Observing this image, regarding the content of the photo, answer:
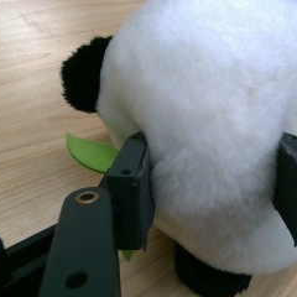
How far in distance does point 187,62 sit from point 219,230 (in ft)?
0.225

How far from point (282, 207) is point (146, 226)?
0.149 feet

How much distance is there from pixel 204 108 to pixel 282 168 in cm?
3.6

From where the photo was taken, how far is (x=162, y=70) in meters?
0.105

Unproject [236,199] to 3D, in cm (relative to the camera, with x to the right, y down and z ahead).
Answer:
(3.5, 2.0, 10.3)

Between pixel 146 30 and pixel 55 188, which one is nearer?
pixel 146 30

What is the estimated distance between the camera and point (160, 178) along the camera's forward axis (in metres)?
0.105

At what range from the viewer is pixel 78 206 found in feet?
0.231

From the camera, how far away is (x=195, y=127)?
0.102 m

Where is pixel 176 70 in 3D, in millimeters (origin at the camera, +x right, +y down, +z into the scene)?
(11, -30, 103)

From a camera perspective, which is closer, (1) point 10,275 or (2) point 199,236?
(1) point 10,275

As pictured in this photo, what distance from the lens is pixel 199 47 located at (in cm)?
10.0

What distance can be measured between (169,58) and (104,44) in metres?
0.043

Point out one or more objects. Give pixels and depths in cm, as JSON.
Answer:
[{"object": "panda", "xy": [232, 112], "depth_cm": 9.9}, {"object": "green felt leaf", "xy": [92, 152], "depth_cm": 15.3}]

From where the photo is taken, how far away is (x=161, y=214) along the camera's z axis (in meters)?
0.114

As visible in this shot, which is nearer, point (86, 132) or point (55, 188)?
point (55, 188)

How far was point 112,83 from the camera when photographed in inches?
4.86

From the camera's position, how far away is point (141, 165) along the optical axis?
0.271ft
